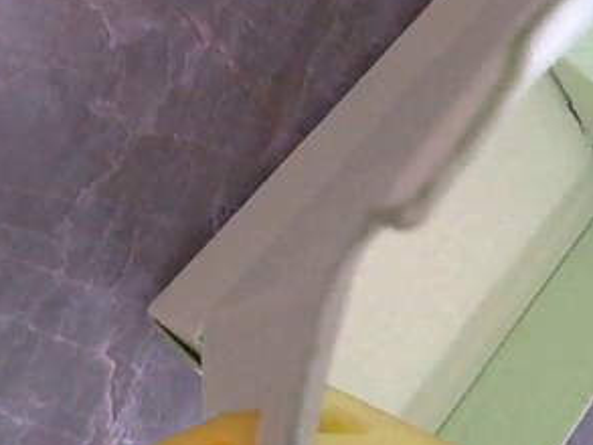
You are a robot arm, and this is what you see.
Operator: What's the camera depth reading for the spot at pixel (496, 156) (centimeters)? Round it. Leave out the unit.
Robot: 25
Operator: What's the camera depth reading for the spot at pixel (231, 203) (centimeters)? Round it. Leave out the unit.
Robot: 22
Operator: What's the camera depth reading for the spot at pixel (264, 108) (centimeters)? Round it. Leave out the unit.
Robot: 22
Operator: What's the camera depth reading for the spot at pixel (389, 106) (centimeters)? Round it. Leave out the unit.
Robot: 22
Operator: What's the camera depth reading for the spot at pixel (132, 3) (centimeters)? Round it. Leave out the unit.
Robot: 20
